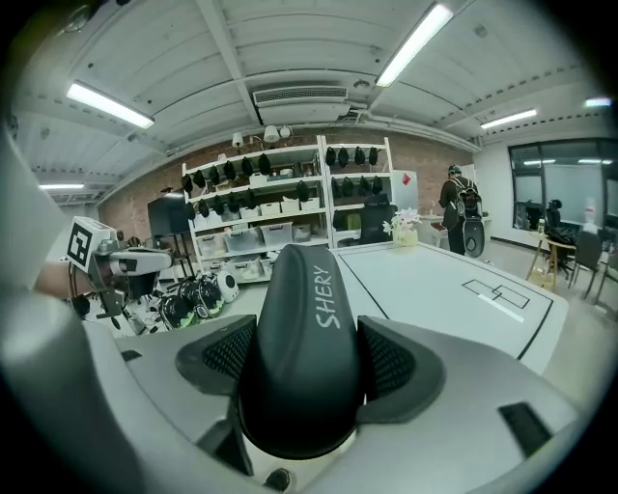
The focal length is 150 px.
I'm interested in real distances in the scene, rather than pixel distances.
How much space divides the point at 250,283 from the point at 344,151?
91.72 inches

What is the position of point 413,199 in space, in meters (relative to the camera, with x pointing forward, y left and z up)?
(1.968, -1.663, 0.723)

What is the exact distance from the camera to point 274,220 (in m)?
2.31

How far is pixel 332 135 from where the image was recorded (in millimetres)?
2256

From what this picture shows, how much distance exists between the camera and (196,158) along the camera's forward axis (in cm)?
210.7

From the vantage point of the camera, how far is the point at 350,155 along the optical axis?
2.02 metres

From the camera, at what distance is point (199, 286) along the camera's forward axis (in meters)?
1.38

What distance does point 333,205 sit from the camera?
186.9 cm

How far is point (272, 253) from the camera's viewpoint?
74.52 inches

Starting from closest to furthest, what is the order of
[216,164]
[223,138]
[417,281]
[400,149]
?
[417,281] → [216,164] → [223,138] → [400,149]

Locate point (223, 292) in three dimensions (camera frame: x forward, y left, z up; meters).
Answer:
(1.633, 1.068, -0.604)

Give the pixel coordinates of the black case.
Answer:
(298,338)

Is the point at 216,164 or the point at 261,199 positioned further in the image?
the point at 261,199

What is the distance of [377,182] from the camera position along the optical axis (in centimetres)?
176.1

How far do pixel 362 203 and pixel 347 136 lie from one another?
1394 millimetres

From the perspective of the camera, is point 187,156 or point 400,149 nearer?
point 187,156

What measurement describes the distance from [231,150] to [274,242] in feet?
6.29

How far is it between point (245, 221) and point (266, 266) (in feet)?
2.15
